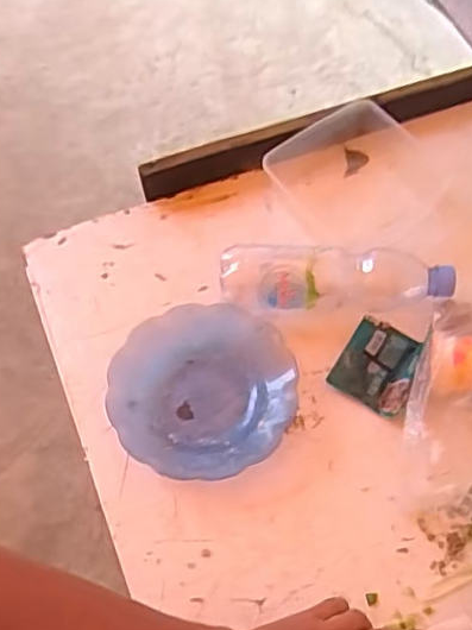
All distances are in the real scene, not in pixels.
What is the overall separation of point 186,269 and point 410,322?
0.824 feet

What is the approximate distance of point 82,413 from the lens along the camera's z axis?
705 mm

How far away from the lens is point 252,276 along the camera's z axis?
71.4 centimetres

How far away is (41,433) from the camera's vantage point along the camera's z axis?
151.1cm

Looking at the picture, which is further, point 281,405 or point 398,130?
point 398,130

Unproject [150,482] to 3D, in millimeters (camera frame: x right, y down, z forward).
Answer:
(-82, 161, 656)

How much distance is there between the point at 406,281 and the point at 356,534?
10.55 inches

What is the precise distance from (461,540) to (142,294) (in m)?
0.418

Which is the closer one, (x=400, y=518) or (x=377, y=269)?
(x=400, y=518)

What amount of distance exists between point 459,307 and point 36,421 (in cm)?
108.3

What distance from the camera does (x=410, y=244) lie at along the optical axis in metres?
0.774

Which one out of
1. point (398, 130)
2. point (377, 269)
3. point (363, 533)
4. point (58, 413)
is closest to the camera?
point (363, 533)

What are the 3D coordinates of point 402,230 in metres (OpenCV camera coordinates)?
(0.186, -0.093, 0.784)

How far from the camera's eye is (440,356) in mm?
643

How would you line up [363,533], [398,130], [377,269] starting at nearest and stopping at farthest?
[363,533] < [377,269] < [398,130]

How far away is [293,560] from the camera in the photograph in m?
0.613

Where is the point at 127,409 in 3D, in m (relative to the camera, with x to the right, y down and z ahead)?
(-0.109, 0.097, 0.703)

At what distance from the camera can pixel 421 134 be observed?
887 mm

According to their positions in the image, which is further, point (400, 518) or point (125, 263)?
point (125, 263)

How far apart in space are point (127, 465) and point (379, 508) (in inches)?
9.70

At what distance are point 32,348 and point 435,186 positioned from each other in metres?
1.073

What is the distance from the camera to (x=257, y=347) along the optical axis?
27.92 inches

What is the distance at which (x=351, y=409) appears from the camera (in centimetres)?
68.8
